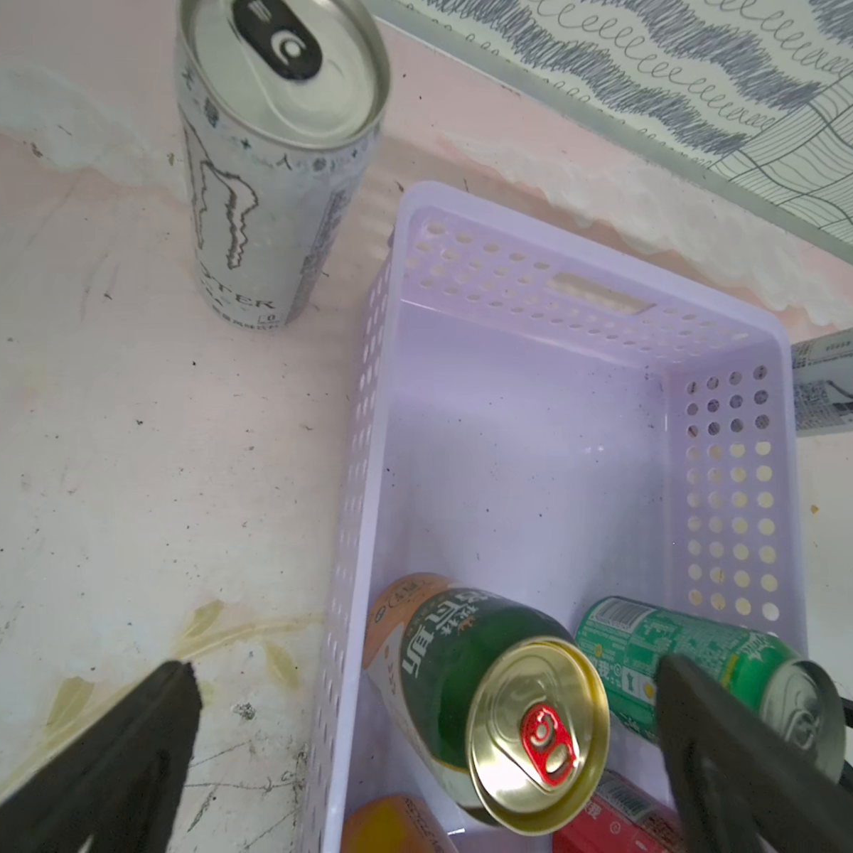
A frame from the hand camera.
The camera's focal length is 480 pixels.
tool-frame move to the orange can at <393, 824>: 1.4 cm left, 15.9 cm down, 5.0 cm forward
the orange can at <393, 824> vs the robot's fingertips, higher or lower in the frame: Lower
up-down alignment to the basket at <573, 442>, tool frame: 7.1 cm down
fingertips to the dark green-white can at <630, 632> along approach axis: 12.1 cm
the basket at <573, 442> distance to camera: 32.0 cm
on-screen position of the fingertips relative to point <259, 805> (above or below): Above
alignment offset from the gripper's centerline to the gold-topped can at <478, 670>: 1.7 cm right, 5.0 cm down
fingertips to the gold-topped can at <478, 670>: 6.7 cm
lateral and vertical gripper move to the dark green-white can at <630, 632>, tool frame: 11.2 cm right, 12.9 cm down
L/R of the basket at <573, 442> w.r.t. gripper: Right
